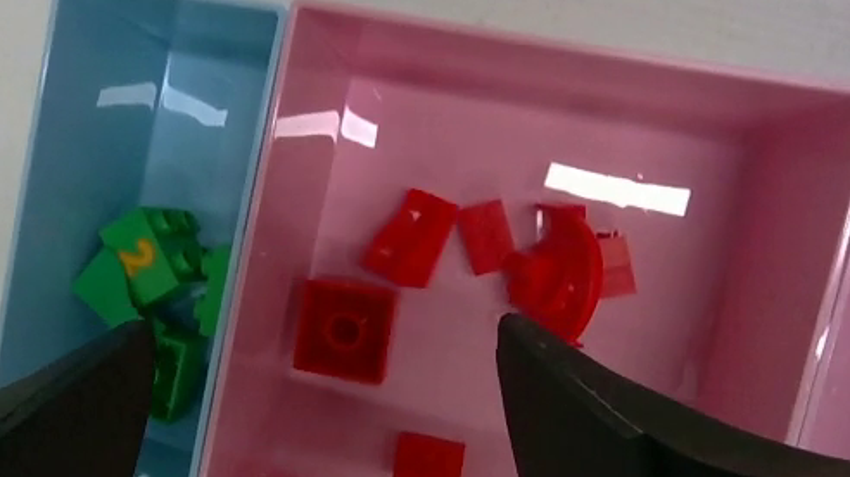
**Question:** Which side of the fingers is the wide pink bin at pixel (728, 177) on, and how far over? Roughly is fine.
**Answer:** 133 millimetres right.

**Question:** Looking at the image, how far left or right of the fingertips is the green lego at pixel (101, 282)? Roughly is fine.
**Answer:** 81 millimetres left.

**Question:** Is the small red lego at pixel (427, 462) further left than the gripper is? (yes/no)
**Answer:** No.

**Question:** How far does the TCP still need to travel forward to reach the level of the small red lego at pixel (427, 462)? Roughly is fine.
**Answer:** 17 millimetres.

**Question:** Forward distance along the tool axis, fingertips to the wide pink bin at pixel (728, 177)? Roughly is fine.
**Answer:** 81 millimetres.

**Question:** Would the hand remain short of the green lego at pixel (101, 282) following a 30 millimetres forward move along its axis? (yes/no)
**Answer:** Yes.

